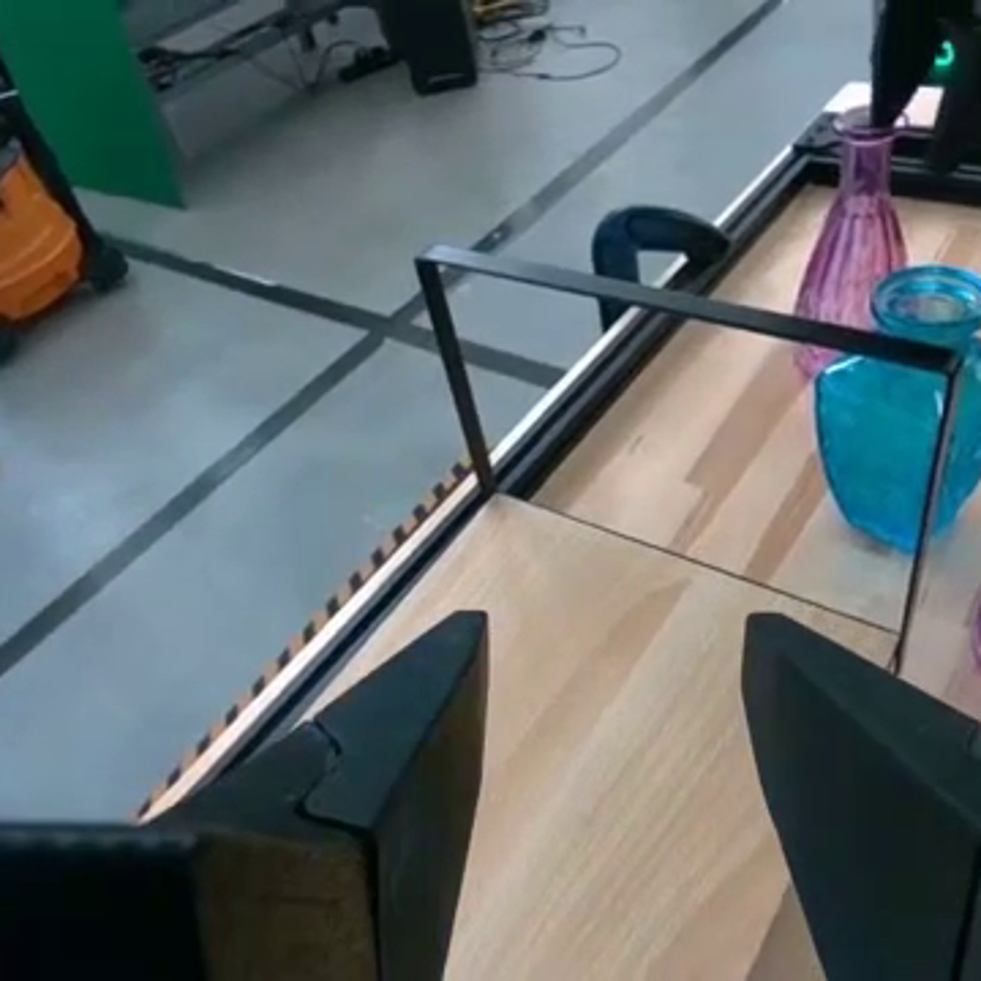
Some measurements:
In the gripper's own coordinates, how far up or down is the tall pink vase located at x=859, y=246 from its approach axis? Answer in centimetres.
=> Roughly 2.2 cm up.
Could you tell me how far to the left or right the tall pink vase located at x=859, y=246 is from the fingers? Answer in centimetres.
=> About 14.9 cm to the right, I think.
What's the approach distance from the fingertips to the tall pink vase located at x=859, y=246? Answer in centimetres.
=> Still 37.3 cm.
